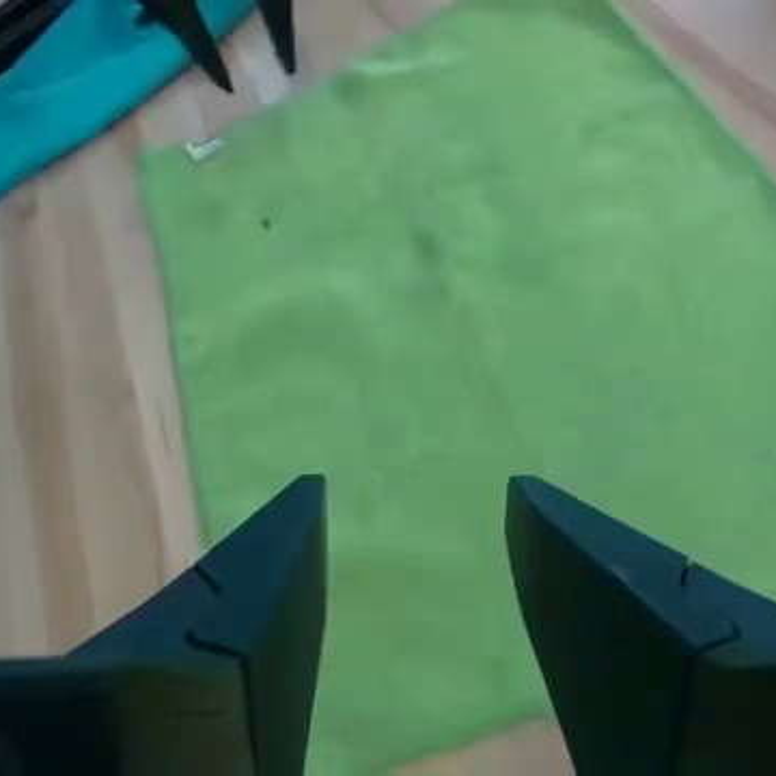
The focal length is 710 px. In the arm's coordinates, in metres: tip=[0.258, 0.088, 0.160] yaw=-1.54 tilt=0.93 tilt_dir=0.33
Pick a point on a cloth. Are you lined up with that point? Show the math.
Cloth: pixel (546, 324)
Spot straight below the gripper: (577, 658)
Offset right in the image ≈ 0.006 m (measured in the arm's xy plane; from this camera angle, the point appears left of the landing spot)
Offset up in the image ≈ 0.142 m
Image right, in the arm's axes = (cos(yaw), sin(yaw)) = (cos(-1.54), sin(-1.54)) = (0.031, -1.000)
Image up, in the arm's axes = (-sin(yaw), cos(yaw)) = (1.000, 0.031)
Move = offset right × image right + offset up × image up = 0.006 × (0.031, -1.000) + 0.142 × (1.000, 0.031) = (0.142, -0.002) m
New position = tip + move = (0.258, 0.088) + (0.142, -0.002) = (0.400, 0.086) m
Length of the move = √(0.142² + (-0.002)²) = 0.142 m
Lined up (within 0.02 m)? 0.142 ≥ 0.02, so no
